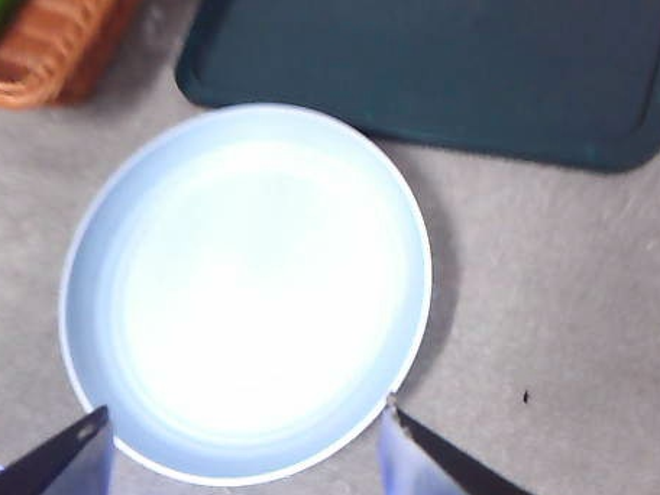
1. Along the gripper's pointing direction, how far is the fingertip plane from the brown wicker basket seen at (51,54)? Report lengths in m.
0.280 m
2. the dark tray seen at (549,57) less than 0.5 m from the end effector fingertips
Return a boolean.
true
3. what's the forward distance to the plate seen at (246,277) from the fingertips along the gripper's pointing direction
Report lengths in m.
0.233 m
4. To get the tool pointing straight at the brown wicker basket, which way do I go and by how much? Report lengths in m.
0.108 m left; 0.067 m up
